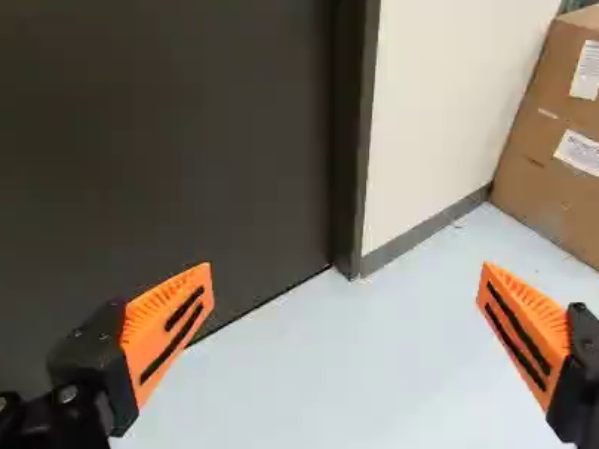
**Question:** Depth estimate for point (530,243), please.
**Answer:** Approximately 1169 millimetres.

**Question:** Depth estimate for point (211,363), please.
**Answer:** Approximately 1031 millimetres.

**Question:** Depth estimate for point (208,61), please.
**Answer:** Approximately 598 millimetres.

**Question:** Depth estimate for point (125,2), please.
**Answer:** Approximately 497 millimetres.

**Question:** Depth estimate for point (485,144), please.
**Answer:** Approximately 1043 millimetres.

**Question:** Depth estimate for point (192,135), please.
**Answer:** Approximately 662 millimetres.

